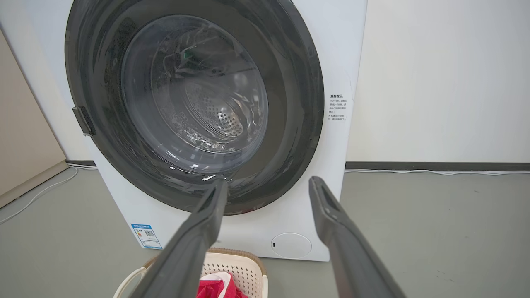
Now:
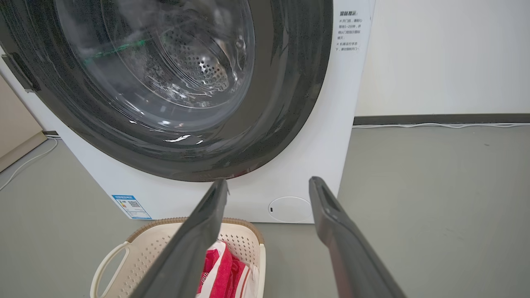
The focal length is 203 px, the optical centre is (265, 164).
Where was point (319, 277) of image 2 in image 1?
out of view
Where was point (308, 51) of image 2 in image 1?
[306, 121]
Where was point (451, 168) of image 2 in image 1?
[442, 212]
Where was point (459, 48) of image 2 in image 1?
[442, 107]
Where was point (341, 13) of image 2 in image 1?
[331, 96]
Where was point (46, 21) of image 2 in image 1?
[111, 86]
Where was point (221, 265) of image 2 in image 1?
[226, 295]
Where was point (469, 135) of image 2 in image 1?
[458, 183]
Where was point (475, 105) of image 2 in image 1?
[463, 154]
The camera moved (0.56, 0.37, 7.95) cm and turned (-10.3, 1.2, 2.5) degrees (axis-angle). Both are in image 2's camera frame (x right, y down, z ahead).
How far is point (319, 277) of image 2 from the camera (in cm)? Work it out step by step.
Same point in image 1: out of view, so can't triangulate
Estimated depth ~ 44.9 cm
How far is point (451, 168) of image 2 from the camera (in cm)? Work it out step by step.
Same point in image 1: (442, 212)
Lens distortion: too large to triangulate
Estimated depth ~ 60.7 cm
